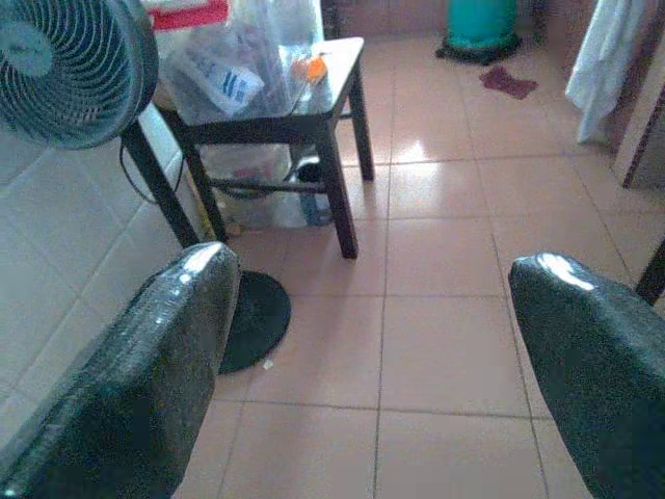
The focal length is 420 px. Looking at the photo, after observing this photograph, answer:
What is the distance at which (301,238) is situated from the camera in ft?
3.772

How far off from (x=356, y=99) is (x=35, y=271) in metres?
0.818

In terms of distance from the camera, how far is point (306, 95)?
852 millimetres

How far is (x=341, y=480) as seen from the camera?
2.396 feet

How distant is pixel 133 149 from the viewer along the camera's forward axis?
0.675 m

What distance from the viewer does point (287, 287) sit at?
1.037m

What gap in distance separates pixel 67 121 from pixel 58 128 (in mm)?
16

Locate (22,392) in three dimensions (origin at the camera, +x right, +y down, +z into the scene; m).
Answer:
(-0.490, 0.236, 0.663)

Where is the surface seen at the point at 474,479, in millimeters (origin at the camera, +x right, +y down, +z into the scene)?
(236, 393, 696)

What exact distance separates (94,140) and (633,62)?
1226mm

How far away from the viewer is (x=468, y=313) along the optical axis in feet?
2.986

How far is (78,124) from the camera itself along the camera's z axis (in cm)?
52.5

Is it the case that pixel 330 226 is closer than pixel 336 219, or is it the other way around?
pixel 336 219

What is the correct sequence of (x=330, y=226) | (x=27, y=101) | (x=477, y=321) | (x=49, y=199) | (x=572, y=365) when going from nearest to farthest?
(x=572, y=365)
(x=27, y=101)
(x=49, y=199)
(x=477, y=321)
(x=330, y=226)

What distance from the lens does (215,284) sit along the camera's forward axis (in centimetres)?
8.6

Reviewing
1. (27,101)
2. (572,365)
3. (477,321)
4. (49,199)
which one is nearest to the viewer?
(572,365)

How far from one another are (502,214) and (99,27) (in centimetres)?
95.8

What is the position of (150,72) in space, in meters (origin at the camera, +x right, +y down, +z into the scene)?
(-0.223, -0.209, 0.514)

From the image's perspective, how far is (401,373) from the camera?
33.20 inches

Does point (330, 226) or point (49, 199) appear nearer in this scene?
point (49, 199)

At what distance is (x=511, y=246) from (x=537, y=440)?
0.448m

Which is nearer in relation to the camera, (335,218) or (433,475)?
(433,475)

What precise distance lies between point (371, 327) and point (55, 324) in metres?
0.598
